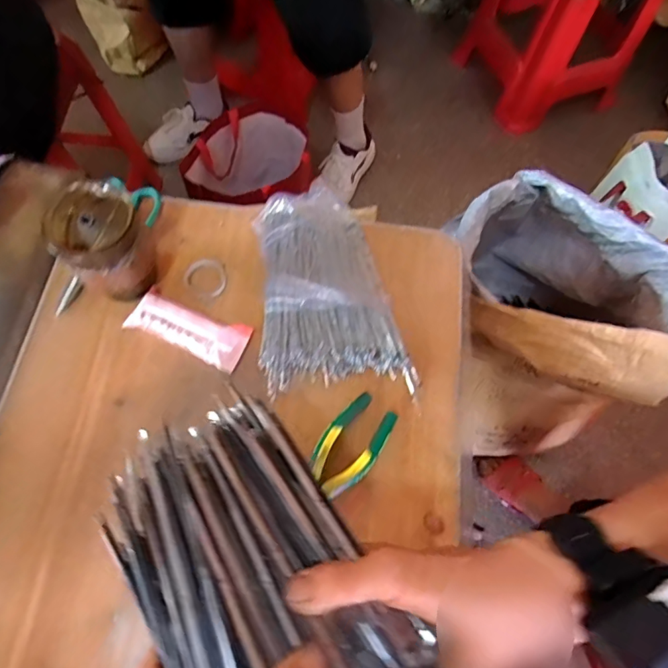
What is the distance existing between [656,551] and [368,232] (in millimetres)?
422

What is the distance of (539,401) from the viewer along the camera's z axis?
0.849 m

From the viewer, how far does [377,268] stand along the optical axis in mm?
542

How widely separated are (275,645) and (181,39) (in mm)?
1297

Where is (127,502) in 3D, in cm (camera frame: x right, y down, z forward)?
(-11.4, 9.3, 25.6)

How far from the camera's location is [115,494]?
257mm

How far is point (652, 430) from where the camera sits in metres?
1.160

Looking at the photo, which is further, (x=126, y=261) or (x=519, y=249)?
(x=519, y=249)

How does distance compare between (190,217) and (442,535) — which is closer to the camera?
(442,535)

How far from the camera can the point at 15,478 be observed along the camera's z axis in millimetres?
453

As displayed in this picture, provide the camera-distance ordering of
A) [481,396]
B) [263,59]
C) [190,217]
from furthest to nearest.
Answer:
[263,59] → [481,396] → [190,217]

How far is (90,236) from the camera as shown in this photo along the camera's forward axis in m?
0.439

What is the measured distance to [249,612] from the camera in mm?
234

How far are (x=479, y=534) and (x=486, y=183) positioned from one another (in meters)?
1.013

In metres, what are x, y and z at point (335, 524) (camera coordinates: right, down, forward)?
(0.000, 0.118, 0.288)

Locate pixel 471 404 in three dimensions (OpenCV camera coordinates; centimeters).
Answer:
(25.7, 13.3, 88.9)

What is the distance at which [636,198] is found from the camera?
3.899ft

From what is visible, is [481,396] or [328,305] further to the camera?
[481,396]

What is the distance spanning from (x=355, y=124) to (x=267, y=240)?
840 mm

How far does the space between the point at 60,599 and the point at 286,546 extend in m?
0.281

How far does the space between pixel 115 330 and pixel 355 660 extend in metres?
0.399

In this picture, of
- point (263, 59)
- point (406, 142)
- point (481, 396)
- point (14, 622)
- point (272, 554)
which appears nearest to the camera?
point (272, 554)

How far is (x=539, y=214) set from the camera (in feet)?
2.819
